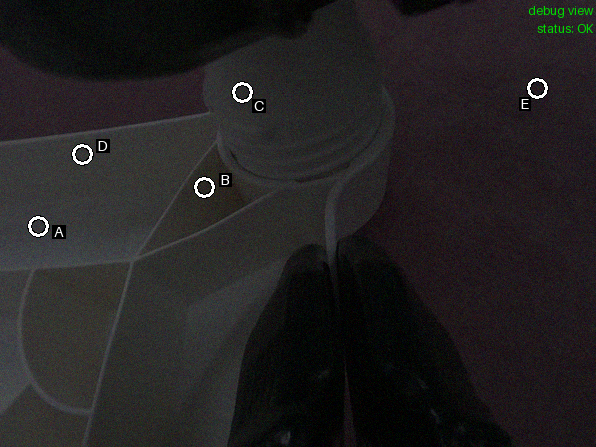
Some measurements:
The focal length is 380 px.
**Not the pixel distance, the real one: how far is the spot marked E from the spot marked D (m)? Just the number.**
0.202

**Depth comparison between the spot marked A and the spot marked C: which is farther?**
spot marked A

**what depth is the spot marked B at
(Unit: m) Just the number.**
0.143

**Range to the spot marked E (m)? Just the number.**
0.162

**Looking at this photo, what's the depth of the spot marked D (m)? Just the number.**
0.172

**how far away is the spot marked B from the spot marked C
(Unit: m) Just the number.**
0.056

